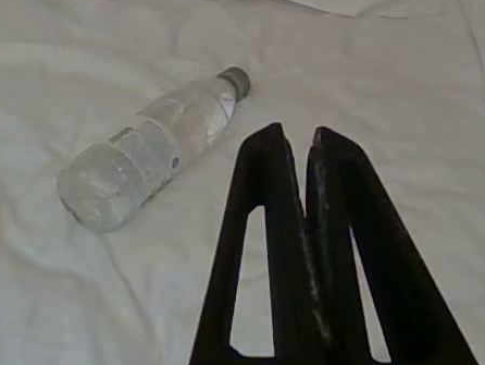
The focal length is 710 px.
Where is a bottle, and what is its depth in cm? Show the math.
Pixel: (113, 178)
Edges: (135, 117), (182, 169)
Span in pixels = sqrt((182 - 135)^2 + (169 - 117)^2) = 70 px
Actual span: about 6.0 cm
Distance = focal length * actual span / span in pixels = 710 * 6.0 / 70 = 60.9 cm
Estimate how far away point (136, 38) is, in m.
0.76
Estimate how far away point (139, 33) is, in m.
0.77
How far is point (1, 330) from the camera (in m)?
0.50
